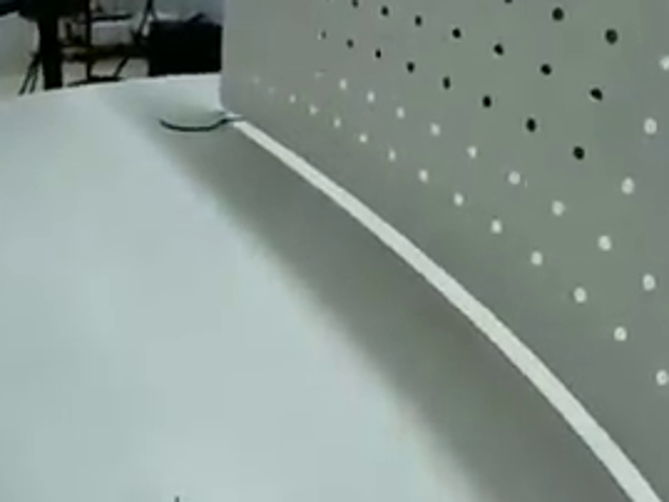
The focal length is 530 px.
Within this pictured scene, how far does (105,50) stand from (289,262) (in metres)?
4.37

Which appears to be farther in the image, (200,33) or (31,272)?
(200,33)

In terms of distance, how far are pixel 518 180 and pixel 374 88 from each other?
0.10 meters

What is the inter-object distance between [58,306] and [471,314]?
0.654 feet

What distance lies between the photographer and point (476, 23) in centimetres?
22.6

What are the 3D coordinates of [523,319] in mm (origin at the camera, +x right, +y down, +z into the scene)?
(90, 27, 237)

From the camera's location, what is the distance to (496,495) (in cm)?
17.2

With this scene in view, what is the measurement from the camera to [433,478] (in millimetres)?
173

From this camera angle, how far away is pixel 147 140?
15.19 inches

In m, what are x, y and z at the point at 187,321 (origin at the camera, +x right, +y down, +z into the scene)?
(-0.062, 0.030, 0.215)

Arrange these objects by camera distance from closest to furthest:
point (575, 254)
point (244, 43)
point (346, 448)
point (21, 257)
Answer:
point (346, 448) < point (575, 254) < point (21, 257) < point (244, 43)

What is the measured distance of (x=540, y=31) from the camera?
200 millimetres

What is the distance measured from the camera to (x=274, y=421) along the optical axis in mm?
179

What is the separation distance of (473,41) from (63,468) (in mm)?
246

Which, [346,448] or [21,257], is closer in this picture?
[346,448]

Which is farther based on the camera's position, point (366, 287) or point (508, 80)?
point (366, 287)

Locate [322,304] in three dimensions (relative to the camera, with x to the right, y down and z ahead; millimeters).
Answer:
(-6, 25, 244)

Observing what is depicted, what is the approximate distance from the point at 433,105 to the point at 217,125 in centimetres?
22.7

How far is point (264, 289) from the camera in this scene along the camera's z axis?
24.5 centimetres

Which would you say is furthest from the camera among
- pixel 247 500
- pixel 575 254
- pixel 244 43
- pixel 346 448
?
pixel 244 43

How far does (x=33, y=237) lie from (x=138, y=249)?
60mm

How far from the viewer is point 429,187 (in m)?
0.28

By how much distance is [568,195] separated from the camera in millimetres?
208
